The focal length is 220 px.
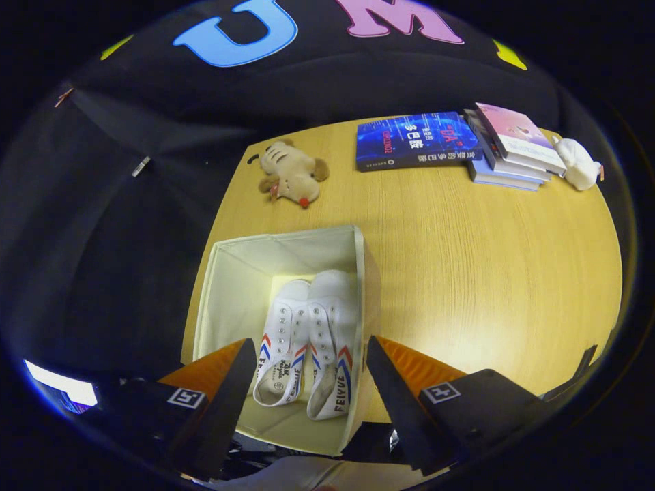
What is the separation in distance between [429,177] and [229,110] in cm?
66.1

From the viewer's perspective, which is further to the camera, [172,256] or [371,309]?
[172,256]

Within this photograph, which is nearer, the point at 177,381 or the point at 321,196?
the point at 177,381

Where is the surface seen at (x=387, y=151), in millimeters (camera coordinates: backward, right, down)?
(-413, 127, -221)

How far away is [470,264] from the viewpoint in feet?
1.020

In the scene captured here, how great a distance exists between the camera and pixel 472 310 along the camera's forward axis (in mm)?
279

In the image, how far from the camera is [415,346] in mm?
289

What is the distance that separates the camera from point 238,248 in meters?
0.283

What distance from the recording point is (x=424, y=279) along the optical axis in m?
0.331

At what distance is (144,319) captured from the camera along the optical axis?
22.58 inches

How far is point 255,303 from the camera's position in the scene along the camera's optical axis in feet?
1.114

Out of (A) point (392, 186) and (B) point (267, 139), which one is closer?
(A) point (392, 186)

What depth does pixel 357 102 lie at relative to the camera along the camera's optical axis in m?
0.541

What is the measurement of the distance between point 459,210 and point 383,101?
1.496 feet

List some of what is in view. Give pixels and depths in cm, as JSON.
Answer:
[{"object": "open storage box", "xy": [238, 286], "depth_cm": 30.7}, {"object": "plush toy", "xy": [291, 174], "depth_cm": 45.7}]

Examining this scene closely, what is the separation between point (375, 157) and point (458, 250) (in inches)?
10.31

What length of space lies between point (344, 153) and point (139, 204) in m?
0.758

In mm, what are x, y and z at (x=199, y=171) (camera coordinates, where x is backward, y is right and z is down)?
(-790, -533, -368)
